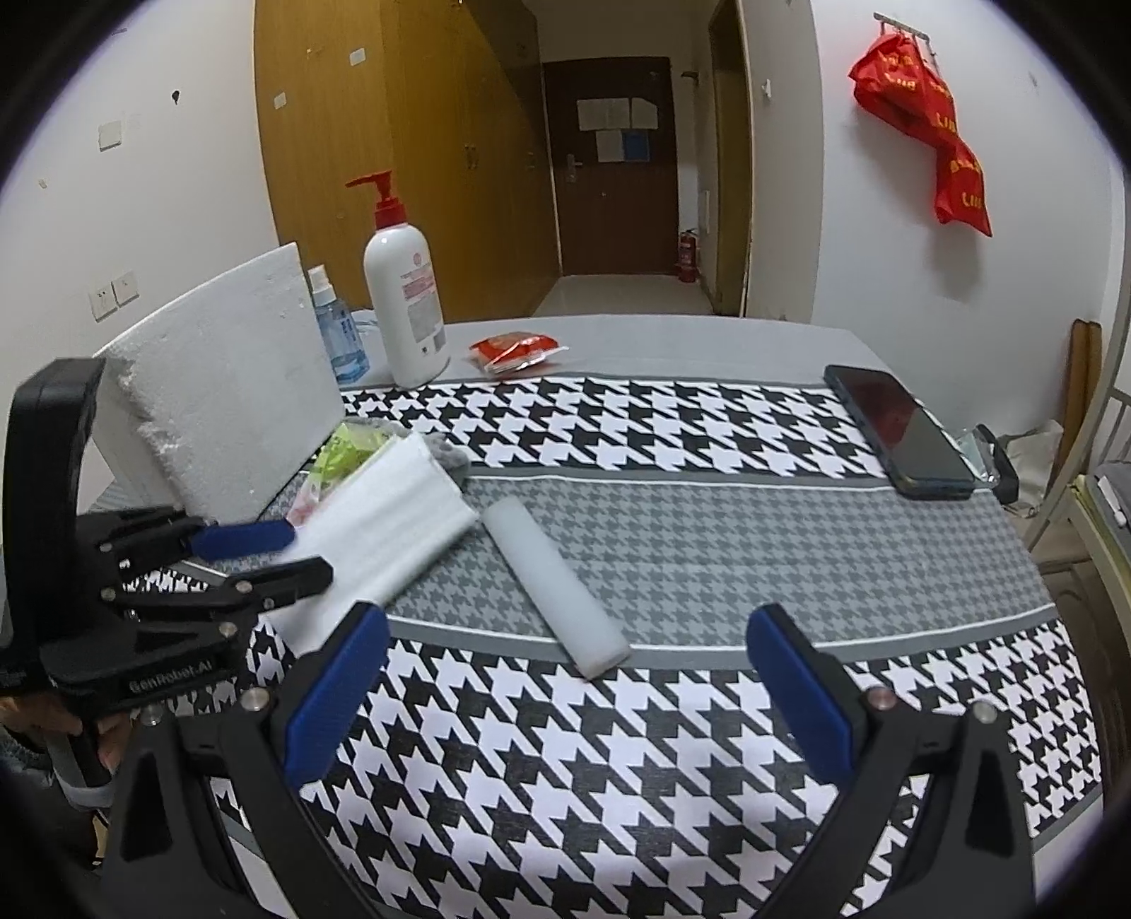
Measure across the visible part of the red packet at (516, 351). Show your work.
Physical span ≈ 7.7 cm
Opposite edges: (474, 359), (559, 344)
Span in the image = √((559 − 474)² + (359 − 344)²) = 86 px
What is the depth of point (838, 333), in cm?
41.6
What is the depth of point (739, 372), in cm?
34.1
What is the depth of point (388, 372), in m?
0.408
